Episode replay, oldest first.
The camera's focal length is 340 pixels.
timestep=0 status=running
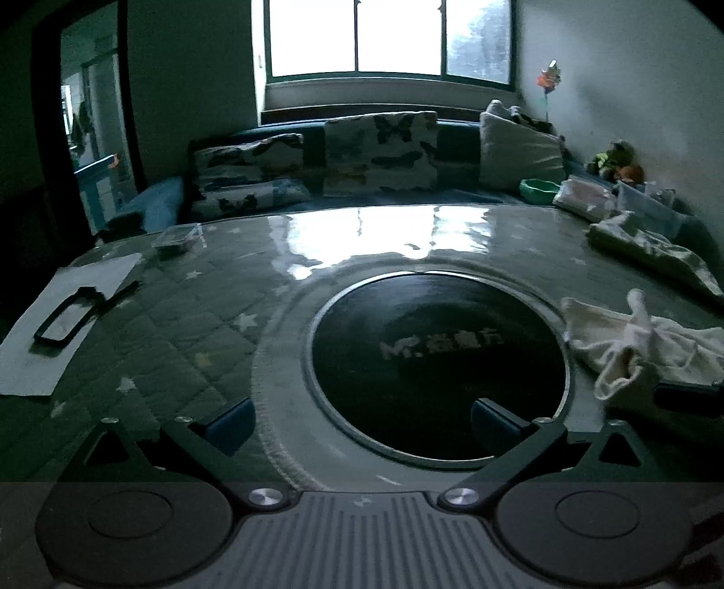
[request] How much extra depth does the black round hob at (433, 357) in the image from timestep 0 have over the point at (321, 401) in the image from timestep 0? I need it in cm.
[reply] Around 3.6 centimetres deeper.
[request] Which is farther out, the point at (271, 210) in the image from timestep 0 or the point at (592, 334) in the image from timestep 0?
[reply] The point at (271, 210) in the image from timestep 0.
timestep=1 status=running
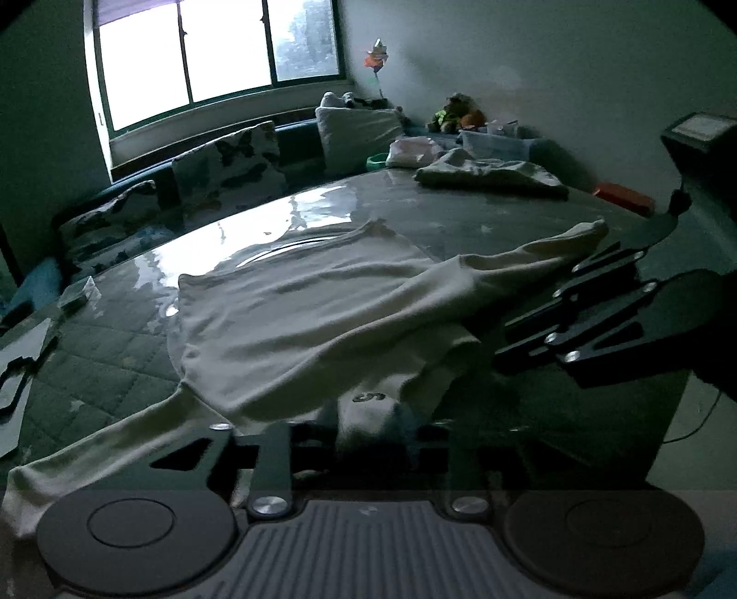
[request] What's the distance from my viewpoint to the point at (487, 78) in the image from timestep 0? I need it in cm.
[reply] Looks like 213.2 centimetres.
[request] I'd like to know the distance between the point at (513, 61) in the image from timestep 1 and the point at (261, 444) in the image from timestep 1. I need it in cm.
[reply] It comes to 207.7 centimetres.
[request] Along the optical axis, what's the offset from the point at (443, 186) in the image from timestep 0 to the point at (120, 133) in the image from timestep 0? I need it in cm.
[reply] By about 88.0 centimetres.
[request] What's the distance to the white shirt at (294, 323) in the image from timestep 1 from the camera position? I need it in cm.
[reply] Its depth is about 30.0 centimetres.
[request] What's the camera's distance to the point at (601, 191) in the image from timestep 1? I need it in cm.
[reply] Around 112.3 centimetres.
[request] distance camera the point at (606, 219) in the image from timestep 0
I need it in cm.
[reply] The camera is 48.3 centimetres from the point at (606, 219) in the image from timestep 0.
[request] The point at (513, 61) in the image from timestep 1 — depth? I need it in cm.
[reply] Around 132.7 centimetres.
